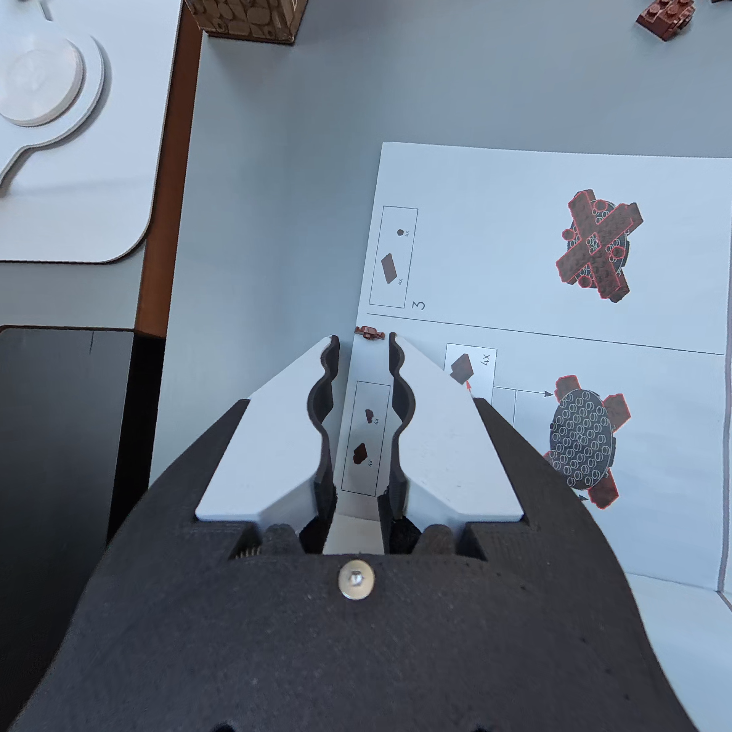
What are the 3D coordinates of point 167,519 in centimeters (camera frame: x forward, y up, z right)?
(6.3, -3.2, -4.1)

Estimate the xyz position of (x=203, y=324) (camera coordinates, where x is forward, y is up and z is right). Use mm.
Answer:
(170, 23, -90)

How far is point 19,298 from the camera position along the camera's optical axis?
18.6 centimetres

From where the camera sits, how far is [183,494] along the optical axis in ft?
0.22

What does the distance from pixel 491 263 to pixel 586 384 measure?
7.4cm

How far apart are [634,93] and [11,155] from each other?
13.99 inches

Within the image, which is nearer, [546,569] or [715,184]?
[546,569]

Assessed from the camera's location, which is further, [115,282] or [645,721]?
[115,282]

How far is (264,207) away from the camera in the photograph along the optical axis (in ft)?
0.57

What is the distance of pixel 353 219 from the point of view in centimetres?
16.7

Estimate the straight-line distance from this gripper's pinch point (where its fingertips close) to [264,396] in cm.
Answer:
6.9

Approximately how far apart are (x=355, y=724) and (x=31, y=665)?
241 millimetres

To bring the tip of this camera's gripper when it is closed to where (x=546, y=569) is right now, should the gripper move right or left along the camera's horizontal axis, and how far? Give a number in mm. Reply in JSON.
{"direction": "right", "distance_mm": 33}

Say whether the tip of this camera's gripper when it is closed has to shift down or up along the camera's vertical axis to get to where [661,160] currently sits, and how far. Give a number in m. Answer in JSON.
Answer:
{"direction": "up", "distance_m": 0.087}

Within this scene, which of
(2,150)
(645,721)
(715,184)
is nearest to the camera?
(645,721)

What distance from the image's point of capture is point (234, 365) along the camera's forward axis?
6.53 inches

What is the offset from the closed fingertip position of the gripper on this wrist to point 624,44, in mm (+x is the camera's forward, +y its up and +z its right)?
(8, 153, 135)

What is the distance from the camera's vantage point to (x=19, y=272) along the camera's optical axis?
0.19 m

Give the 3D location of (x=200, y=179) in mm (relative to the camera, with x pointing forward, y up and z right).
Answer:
(181, 110, -97)

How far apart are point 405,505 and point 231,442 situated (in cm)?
4.7

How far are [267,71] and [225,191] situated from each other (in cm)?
7.9

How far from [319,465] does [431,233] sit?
0.14m

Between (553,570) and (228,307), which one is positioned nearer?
(553,570)

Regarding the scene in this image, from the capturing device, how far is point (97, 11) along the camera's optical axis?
198 mm

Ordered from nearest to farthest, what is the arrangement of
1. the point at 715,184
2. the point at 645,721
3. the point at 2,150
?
the point at 645,721 < the point at 715,184 < the point at 2,150

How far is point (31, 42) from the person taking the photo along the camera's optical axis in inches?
7.61

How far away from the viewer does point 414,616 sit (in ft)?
0.15
